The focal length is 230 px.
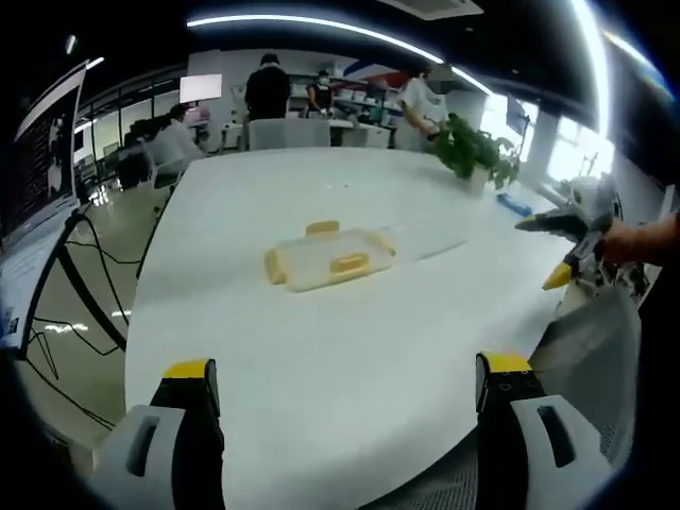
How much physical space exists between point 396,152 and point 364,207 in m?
0.909

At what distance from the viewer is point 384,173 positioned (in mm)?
790

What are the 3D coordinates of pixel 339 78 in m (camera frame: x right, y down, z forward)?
(-0.172, -4.103, 4.063)

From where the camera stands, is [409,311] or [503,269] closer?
[409,311]

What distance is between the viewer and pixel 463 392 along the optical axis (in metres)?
0.191

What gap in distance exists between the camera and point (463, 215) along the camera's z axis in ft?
1.912

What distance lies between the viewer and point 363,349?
0.767ft

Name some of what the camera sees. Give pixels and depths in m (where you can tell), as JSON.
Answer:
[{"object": "potted plant", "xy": [473, 154], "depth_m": 0.700}, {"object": "clear plastic food container", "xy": [322, 258]}, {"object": "white table", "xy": [319, 340], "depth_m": 0.236}]

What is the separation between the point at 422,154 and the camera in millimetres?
1342

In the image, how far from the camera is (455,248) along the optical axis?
427 mm

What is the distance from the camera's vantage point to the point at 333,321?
260mm

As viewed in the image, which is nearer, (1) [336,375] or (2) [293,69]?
(1) [336,375]

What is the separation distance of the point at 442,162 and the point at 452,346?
89.2 cm

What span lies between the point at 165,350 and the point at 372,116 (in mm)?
4866

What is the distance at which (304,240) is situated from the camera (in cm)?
36.7

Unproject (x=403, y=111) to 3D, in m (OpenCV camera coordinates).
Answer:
(0.434, -1.108, 1.448)

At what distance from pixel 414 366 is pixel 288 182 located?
56.7cm

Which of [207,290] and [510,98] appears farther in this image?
[510,98]
